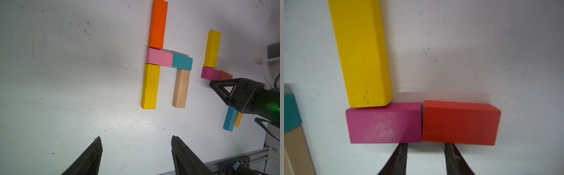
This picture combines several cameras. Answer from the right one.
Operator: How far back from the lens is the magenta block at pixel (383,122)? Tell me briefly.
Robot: The camera is 0.080 meters from the magenta block at pixel (383,122).
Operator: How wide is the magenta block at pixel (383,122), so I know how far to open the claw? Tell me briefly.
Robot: About 0.029 meters.
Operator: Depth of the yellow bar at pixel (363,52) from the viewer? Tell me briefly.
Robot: Depth: 0.070 meters.
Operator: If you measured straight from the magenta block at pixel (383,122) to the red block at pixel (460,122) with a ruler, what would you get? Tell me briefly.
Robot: About 0.061 meters.
